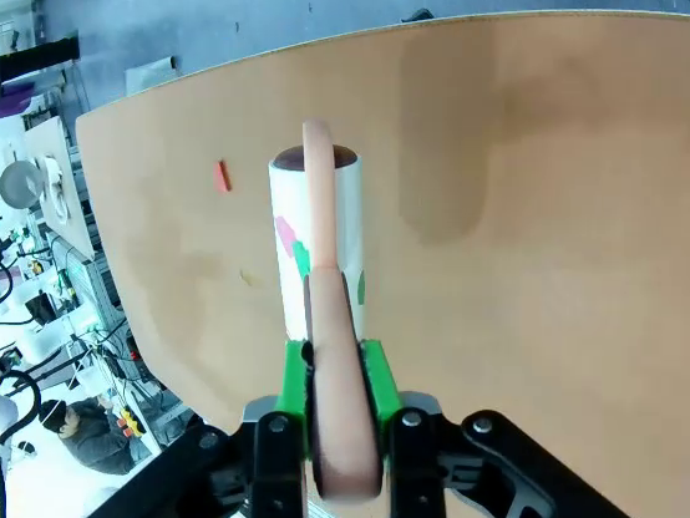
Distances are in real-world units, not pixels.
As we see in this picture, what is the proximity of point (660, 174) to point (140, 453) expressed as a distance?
3370 mm

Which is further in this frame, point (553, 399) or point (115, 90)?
point (115, 90)

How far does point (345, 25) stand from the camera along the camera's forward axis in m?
1.24

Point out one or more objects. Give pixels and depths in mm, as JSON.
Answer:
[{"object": "paler fleck", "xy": [248, 279], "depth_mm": 483}]

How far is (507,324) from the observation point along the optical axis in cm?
27.5

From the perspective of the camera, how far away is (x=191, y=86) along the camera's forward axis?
0.43 metres

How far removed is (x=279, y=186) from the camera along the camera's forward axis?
190 millimetres

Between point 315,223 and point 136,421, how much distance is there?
2.19 metres

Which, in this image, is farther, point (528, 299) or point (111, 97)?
point (111, 97)

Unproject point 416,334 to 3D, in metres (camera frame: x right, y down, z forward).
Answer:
(0.054, 0.056, 0.335)

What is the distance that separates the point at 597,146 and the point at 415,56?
11.8 cm

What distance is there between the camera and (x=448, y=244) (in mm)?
286

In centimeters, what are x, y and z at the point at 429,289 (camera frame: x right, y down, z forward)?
(5.8, 2.1, 31.1)

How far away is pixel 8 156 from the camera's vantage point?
377.9 centimetres

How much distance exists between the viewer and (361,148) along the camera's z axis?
1.010 ft

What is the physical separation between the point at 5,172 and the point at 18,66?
1.90m

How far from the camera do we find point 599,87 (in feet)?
0.61
